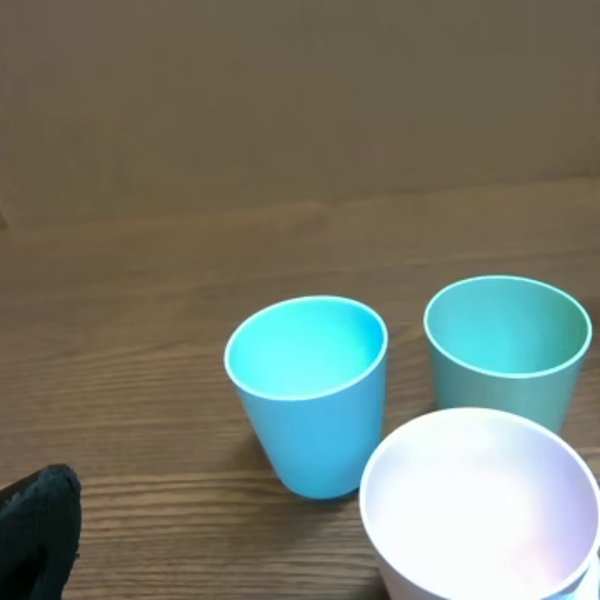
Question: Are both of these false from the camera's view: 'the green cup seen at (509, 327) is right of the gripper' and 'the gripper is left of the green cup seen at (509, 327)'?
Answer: No

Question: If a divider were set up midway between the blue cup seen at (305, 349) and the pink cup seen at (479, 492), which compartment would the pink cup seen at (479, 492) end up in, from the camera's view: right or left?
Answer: Right

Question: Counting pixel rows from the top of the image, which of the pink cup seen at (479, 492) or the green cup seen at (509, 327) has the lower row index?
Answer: The green cup

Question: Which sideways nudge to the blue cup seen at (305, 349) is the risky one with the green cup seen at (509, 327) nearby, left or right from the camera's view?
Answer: Right

